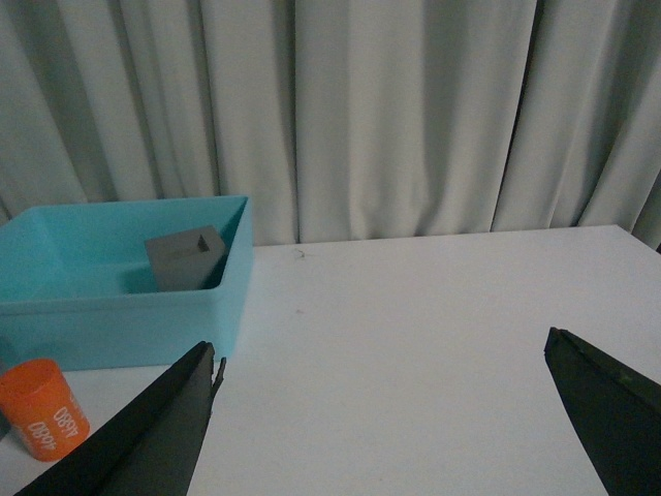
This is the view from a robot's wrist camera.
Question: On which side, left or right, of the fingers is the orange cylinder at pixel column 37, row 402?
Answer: Left, as far as I can tell.

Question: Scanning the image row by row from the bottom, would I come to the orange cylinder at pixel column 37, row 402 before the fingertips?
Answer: Yes.

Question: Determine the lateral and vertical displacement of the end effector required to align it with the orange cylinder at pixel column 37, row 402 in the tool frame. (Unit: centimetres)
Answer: Move 24.5 centimetres left and 19.9 centimetres down.

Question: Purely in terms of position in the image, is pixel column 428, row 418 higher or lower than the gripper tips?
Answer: In the image, pixel column 428, row 418 appears lower than the gripper tips.

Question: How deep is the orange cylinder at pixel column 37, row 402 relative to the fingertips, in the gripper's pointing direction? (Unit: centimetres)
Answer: The orange cylinder at pixel column 37, row 402 is 14.7 centimetres ahead.

